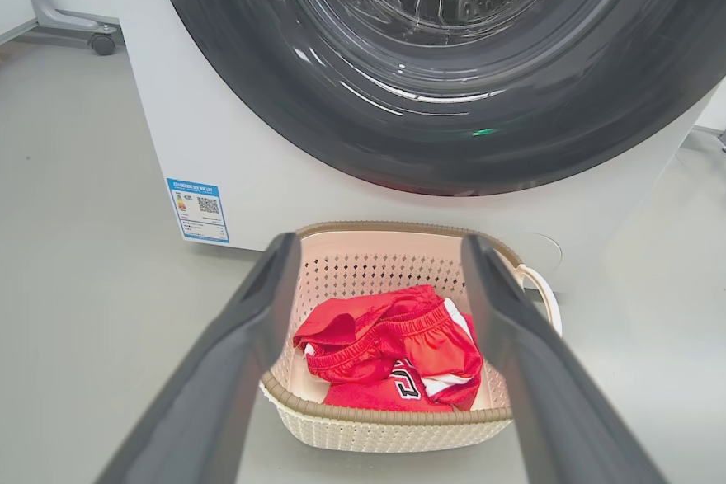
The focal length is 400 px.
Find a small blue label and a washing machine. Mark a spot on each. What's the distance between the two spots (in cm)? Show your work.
Small blue label: at (195, 196), depth ≈ 50.6 cm
Washing machine: at (430, 56), depth ≈ 38.6 cm
Offset in the image plane ≈ 31.6 cm
Depth offset = 50.6 - 38.6 = 12.0 cm
Total distance = √(offset in the image plane² + depth offset²) = √(31.6² + 12.0²) = 33.8 cm
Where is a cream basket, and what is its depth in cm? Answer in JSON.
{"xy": [367, 258], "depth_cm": 47.4}
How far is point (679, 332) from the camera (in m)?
0.642
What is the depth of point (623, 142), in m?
0.368
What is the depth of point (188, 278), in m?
0.482
